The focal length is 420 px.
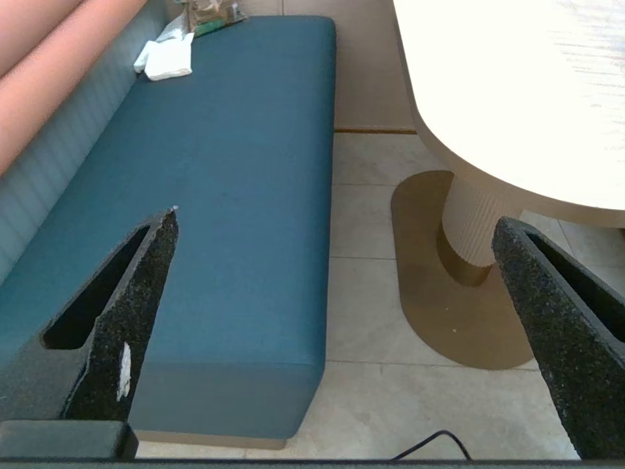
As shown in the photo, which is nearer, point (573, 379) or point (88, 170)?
point (573, 379)

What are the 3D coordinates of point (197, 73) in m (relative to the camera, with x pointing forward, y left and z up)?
(1.073, 0.293, 0.411)

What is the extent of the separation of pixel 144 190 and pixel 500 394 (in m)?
0.864

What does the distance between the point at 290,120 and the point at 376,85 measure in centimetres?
67.6

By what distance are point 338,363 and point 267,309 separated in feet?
1.498

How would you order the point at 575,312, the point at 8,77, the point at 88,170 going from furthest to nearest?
1. the point at 88,170
2. the point at 8,77
3. the point at 575,312

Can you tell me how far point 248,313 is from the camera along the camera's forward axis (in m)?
0.586

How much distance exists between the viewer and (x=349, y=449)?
861mm

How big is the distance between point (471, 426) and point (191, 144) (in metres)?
0.832

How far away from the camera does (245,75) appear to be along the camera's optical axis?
1.054m

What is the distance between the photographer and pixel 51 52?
0.706m

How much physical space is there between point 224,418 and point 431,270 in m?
0.689

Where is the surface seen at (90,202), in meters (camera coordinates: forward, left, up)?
(0.758, 0.405, 0.059)

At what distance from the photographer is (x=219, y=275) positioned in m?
0.633

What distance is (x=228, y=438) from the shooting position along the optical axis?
31.72 inches

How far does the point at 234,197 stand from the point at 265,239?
11.9 cm

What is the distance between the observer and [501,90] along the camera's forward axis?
46.0 centimetres

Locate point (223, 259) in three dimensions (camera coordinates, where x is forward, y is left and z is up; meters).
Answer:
(0.654, 0.138, -0.039)

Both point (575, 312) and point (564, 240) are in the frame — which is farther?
point (564, 240)

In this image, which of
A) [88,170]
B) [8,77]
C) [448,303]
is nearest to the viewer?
[8,77]

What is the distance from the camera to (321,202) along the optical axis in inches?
29.93

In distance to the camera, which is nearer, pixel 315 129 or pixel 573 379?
pixel 573 379

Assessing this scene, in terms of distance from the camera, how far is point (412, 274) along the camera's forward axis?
1154mm
